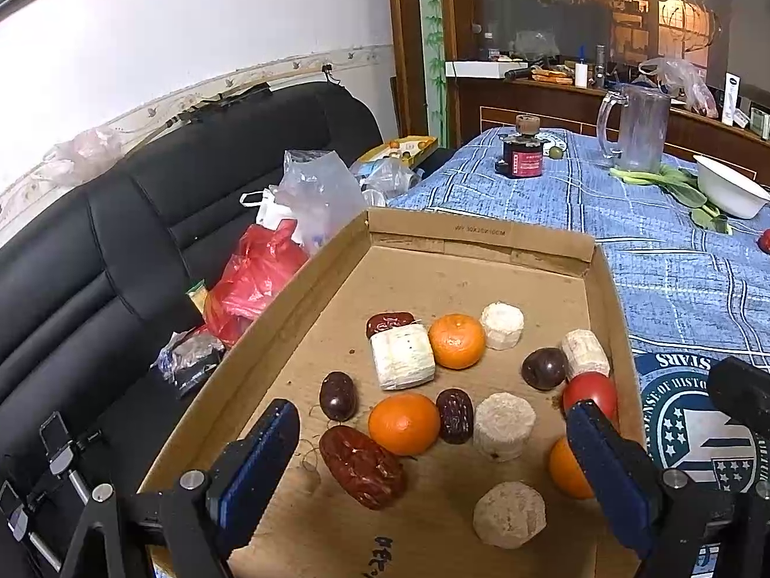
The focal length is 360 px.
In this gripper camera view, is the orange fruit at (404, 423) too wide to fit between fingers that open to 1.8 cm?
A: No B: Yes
B: Yes

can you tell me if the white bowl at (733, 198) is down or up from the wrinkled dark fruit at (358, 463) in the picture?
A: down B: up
B: up

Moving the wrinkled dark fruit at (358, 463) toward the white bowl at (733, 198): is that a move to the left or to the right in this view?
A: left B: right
B: right

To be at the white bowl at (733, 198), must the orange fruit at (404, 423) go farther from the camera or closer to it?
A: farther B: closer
A: farther

